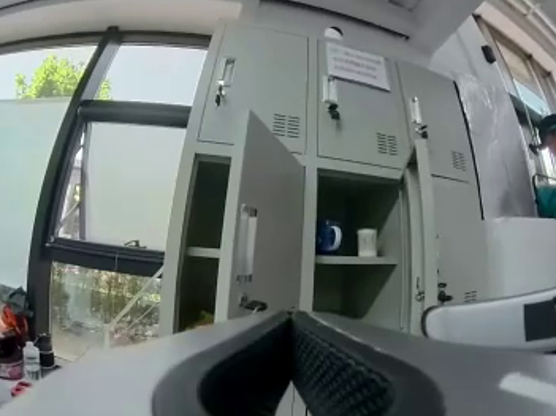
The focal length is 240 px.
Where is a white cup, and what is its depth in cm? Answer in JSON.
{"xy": [366, 236], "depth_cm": 63.7}
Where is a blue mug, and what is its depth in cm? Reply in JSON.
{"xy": [327, 233], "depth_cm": 61.4}
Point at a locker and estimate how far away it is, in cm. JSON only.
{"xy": [260, 67], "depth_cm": 60.8}
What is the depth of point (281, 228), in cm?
42.8
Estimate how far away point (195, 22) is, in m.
1.351
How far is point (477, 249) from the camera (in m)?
0.642
